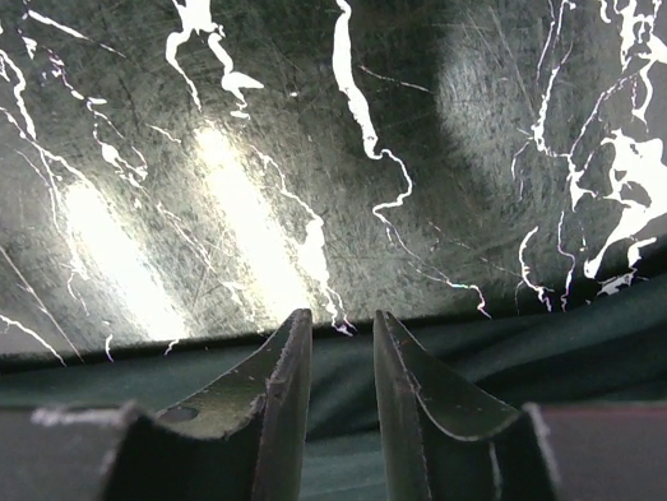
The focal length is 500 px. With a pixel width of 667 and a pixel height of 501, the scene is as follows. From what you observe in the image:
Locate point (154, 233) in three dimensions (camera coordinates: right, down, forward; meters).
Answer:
(-0.071, -0.007, 0.202)

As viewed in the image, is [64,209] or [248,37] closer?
[248,37]

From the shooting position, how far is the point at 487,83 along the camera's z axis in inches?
6.48

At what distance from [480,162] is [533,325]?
0.246 ft

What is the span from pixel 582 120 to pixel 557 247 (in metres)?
0.049

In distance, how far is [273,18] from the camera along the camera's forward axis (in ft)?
0.527

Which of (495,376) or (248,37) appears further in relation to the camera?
(495,376)

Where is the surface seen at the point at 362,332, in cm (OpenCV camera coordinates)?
(1.3, 3.6, 21.7)

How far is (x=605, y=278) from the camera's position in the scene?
0.642 ft

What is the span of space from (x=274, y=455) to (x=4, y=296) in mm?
194

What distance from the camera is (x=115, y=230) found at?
202 mm

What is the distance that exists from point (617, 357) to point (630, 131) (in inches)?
3.77

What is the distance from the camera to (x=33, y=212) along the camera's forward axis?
20.1 centimetres

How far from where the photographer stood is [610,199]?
0.591 feet

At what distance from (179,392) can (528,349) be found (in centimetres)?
15.9

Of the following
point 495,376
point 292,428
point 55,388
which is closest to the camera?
point 292,428

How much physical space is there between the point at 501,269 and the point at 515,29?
88mm

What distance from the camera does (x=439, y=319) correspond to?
0.211m

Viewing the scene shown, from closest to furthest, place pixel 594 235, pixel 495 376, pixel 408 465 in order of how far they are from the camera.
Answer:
pixel 408 465 → pixel 594 235 → pixel 495 376

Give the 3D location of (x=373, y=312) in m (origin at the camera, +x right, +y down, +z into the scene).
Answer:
(0.017, 0.027, 0.212)

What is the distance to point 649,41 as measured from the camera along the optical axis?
0.507 ft

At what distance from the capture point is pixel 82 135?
0.184 metres

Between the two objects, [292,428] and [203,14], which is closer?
[292,428]
